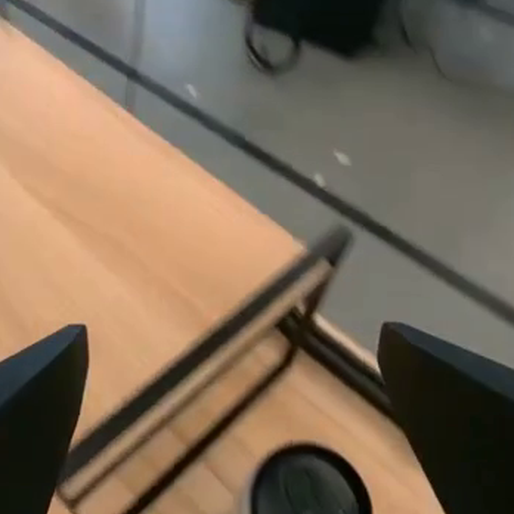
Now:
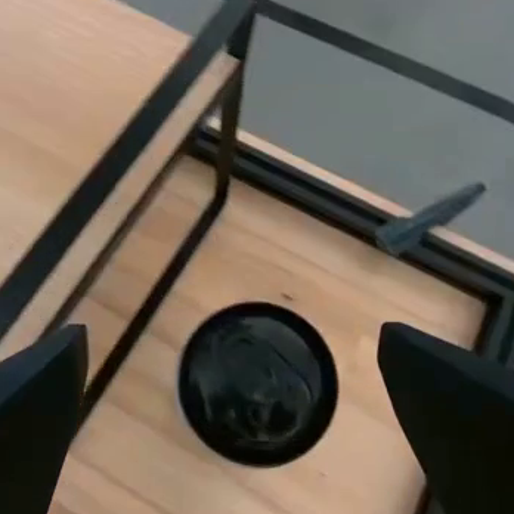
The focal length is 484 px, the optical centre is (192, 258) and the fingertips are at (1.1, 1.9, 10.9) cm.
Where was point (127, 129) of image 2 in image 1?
[252, 300]
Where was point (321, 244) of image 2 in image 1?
[360, 420]
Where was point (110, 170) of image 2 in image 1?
[232, 325]
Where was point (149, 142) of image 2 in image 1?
[261, 311]
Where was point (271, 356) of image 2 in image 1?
[322, 490]
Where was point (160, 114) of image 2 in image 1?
[272, 293]
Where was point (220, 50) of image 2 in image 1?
[322, 259]
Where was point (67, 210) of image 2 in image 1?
[198, 347]
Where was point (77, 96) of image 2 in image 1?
[215, 266]
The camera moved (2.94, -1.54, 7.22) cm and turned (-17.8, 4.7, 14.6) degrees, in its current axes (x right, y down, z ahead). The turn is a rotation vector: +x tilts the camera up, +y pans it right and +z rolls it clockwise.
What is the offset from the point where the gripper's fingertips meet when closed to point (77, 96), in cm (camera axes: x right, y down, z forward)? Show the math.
Match in image 1: (215, 266)
Lens distortion: small
Without the rotation = (215, 266) rotated by (17.8, -4.7, -14.6) degrees = (157, 112)
Shift in x = 157 − 77 = 80 px
Pixels from centre = 157 − 192 = -35 px
Depth = (focal length × move right − pixels from centre × move ahead) ÷ shift = (484 × 2.94 − (-35) × 7.22) ÷ 80 = (1422.96 − (-252.7)) ÷ 80 = 1675.66 ÷ 80 = 20.9 cm
Right of the camera = (x − centre x) × depth ÷ focal length = (77 − 192) × 20.9 ÷ 484 = -5.0 cm
Down from the camera = (y − centre y) × depth ÷ focal length = (96 − 258) × 20.9 ÷ 484 = -7.0 cm
From the fingertips = (right, down, depth) − fingertips = (-5.0, -7.0, 20.9) − (1.1, 1.9, 10.9) = (-6.1, -8.9, 10.0) cm
Between the fingers? no
